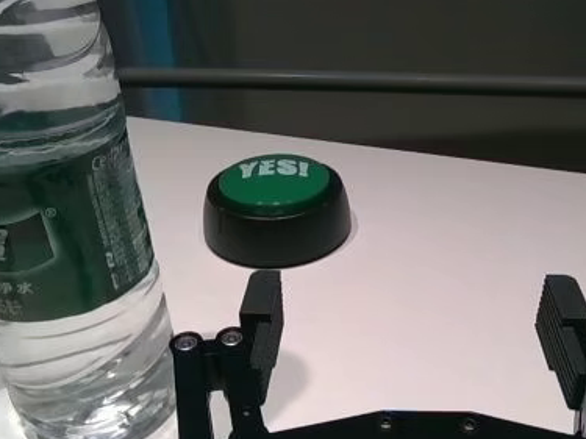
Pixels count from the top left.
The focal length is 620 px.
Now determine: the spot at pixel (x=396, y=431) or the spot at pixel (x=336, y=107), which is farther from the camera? spot at pixel (x=336, y=107)
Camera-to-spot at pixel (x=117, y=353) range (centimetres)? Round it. 23
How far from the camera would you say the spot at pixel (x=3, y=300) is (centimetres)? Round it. 20
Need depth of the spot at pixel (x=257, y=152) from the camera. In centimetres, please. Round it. 48
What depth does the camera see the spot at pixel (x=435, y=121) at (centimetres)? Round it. 97
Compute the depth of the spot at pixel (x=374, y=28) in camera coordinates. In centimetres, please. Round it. 91
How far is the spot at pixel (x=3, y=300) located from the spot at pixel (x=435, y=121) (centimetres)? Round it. 85
